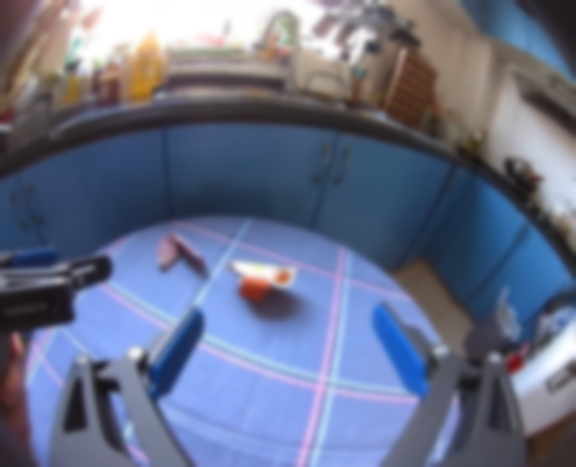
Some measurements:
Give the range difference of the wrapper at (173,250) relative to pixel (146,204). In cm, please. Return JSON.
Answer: {"value_cm": -10.7}
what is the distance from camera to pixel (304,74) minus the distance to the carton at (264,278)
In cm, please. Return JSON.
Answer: {"value_cm": 45.2}
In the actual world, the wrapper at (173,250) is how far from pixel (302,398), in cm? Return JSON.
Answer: {"value_cm": 24.5}
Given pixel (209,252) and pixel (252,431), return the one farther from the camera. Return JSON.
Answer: {"value": "pixel (209,252)"}
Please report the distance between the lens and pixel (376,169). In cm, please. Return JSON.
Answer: {"value_cm": 59.0}
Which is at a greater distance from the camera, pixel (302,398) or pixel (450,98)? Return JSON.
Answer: {"value": "pixel (450,98)"}
